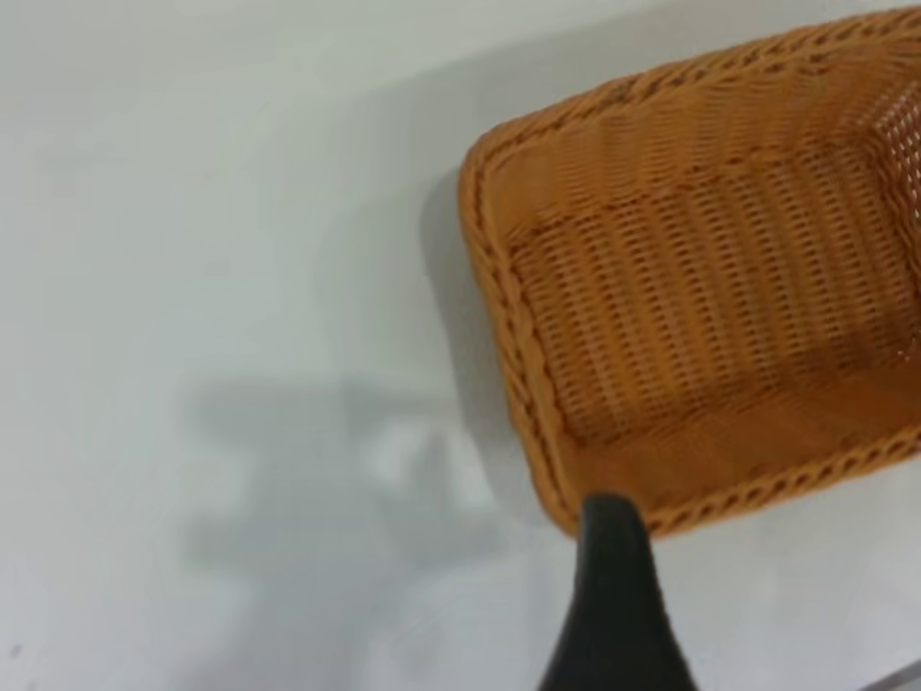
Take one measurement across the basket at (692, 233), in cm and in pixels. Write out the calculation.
True size ≈ 20.8 cm
Edges: (677, 63), (789, 497)
Size in the image = √((789 − 677)² + (497 − 63)²) = 448 px
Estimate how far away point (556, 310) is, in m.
0.484
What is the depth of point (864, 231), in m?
0.510
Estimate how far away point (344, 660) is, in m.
0.460
